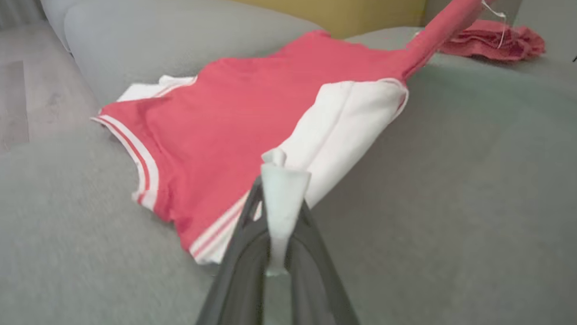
Q: Calculate the distance from point (71, 34) to the grey seat near (486, 171). A rough figure will do.
A: approximately 1.32 m
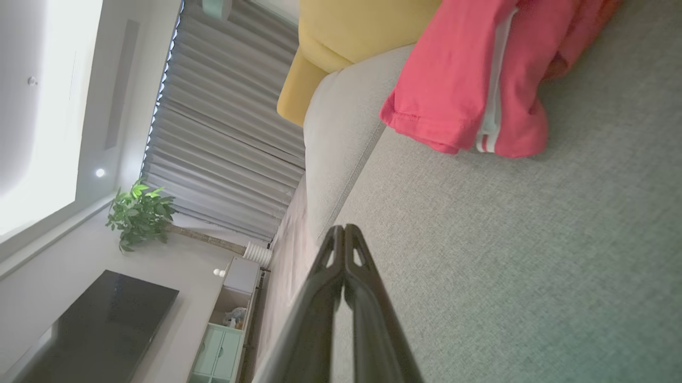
Q: Calculate the distance from the low white-and-mint cabinet near (223, 341) to the green leafy potted plant near (140, 213). A rough figure will do.
A: approximately 1.83 m
